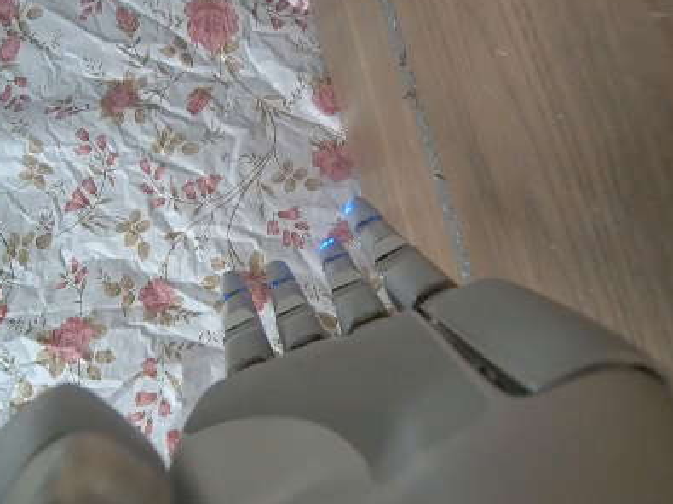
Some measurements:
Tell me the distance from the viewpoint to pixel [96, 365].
0.479 metres.
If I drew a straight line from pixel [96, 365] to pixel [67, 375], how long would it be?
0.041 metres.
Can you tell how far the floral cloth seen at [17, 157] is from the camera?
0.495 metres.
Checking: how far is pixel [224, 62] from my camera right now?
0.562 metres.
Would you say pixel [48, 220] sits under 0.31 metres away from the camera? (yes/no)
No.
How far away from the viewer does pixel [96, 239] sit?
0.503 metres.
